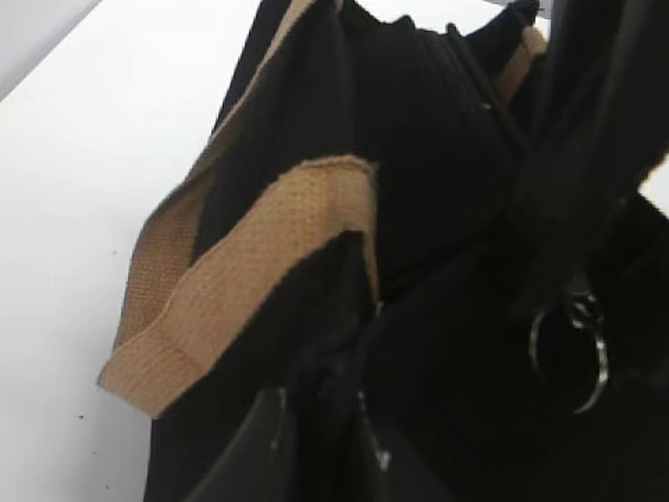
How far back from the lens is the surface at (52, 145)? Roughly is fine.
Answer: 49 centimeters.
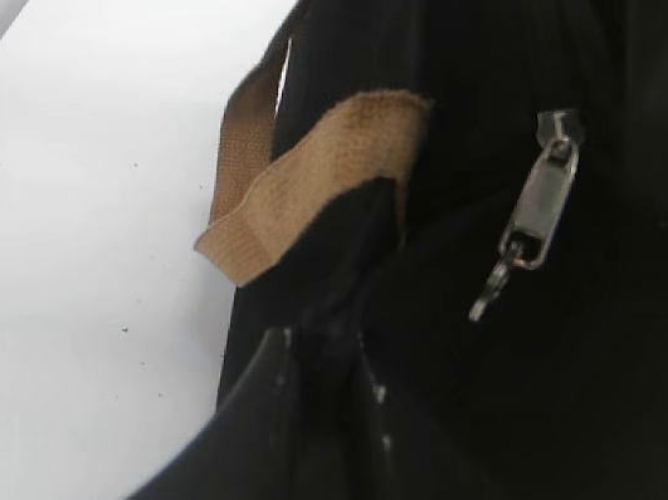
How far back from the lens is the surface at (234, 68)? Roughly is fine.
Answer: 44 centimeters.
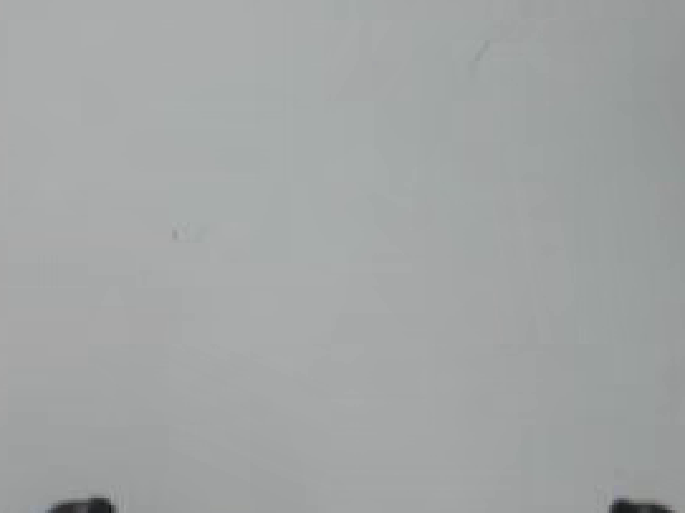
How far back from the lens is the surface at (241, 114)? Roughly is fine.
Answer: 53 centimeters.
